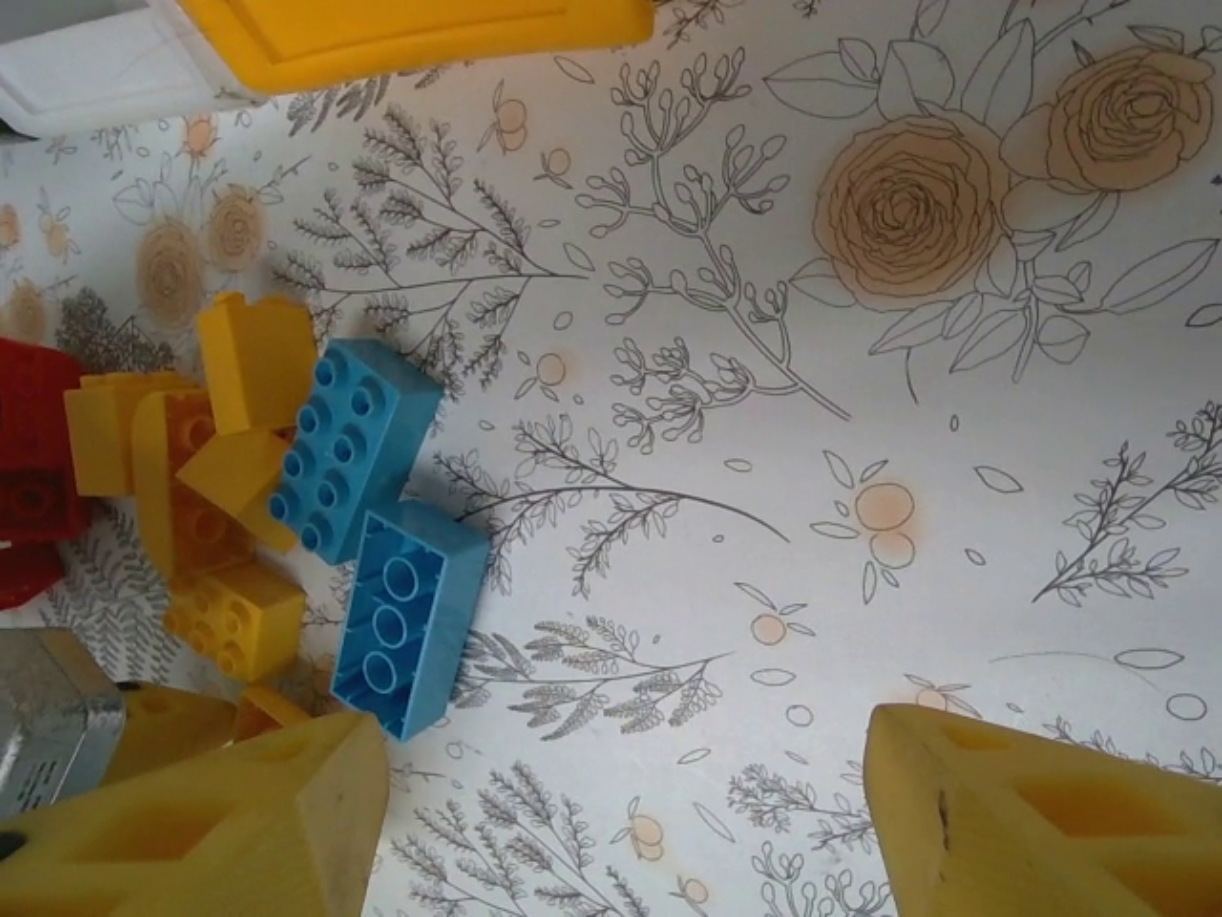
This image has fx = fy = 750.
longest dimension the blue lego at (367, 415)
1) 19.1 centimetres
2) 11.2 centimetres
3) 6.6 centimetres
3
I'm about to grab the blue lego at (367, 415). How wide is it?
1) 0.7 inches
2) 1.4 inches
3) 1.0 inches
2
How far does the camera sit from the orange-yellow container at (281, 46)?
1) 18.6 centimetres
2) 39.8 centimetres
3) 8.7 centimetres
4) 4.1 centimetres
1
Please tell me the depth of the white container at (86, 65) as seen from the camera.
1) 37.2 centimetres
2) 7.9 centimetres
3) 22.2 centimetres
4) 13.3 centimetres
3
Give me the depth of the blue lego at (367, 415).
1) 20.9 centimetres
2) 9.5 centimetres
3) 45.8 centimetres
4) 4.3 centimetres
1
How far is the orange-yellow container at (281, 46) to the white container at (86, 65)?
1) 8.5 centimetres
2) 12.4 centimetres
1
